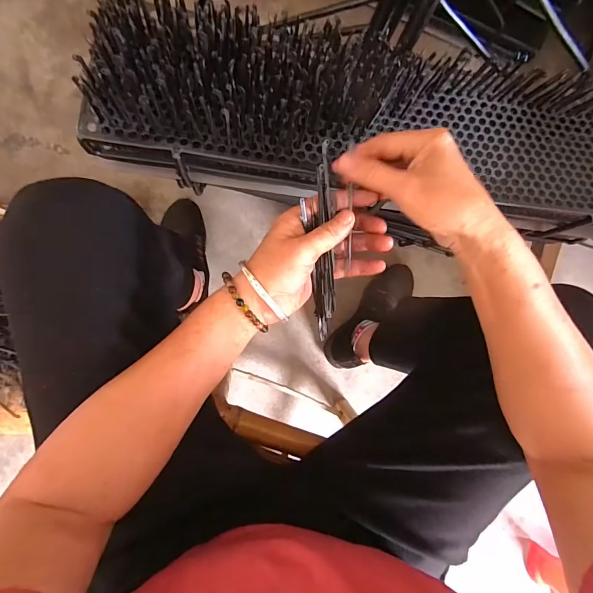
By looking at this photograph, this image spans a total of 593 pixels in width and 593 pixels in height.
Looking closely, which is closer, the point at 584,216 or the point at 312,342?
the point at 584,216

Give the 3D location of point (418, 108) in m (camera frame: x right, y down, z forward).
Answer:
(0.128, -0.198, 0.374)

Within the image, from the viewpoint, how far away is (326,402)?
79.5cm

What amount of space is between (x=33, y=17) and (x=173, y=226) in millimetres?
529

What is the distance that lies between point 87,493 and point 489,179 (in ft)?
1.498

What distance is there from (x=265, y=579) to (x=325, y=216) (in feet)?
0.857

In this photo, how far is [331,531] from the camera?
42.1 centimetres

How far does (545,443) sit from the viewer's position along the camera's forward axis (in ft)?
0.966

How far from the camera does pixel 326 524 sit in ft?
1.397

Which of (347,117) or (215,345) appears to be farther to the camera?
(347,117)

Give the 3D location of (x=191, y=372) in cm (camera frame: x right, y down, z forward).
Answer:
(-8.2, 5.8, 29.9)

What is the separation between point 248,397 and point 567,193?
25.18 inches

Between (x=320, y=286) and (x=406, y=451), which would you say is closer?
(x=320, y=286)

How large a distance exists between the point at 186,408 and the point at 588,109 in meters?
0.516

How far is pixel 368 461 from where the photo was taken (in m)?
0.432

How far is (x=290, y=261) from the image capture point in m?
0.285

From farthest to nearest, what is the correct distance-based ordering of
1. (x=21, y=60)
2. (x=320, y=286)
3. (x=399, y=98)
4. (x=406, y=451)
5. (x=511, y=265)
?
(x=21, y=60) → (x=406, y=451) → (x=399, y=98) → (x=320, y=286) → (x=511, y=265)

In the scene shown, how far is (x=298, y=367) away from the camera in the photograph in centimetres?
79.6

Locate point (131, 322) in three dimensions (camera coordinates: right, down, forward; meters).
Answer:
(-0.140, 0.021, 0.323)

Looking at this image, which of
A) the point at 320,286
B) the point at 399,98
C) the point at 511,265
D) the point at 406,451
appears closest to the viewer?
the point at 511,265

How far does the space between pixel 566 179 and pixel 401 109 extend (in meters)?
0.196

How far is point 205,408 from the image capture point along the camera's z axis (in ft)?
1.440

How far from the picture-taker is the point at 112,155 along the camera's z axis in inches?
14.80
